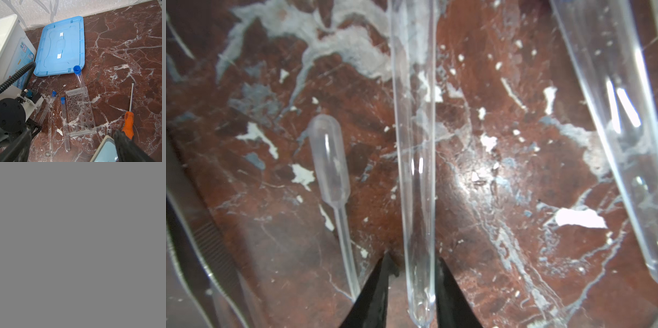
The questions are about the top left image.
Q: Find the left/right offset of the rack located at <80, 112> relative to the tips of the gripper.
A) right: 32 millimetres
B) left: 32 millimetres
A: A) right: 32 millimetres
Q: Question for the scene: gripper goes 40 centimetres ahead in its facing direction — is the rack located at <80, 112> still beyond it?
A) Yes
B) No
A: B) No
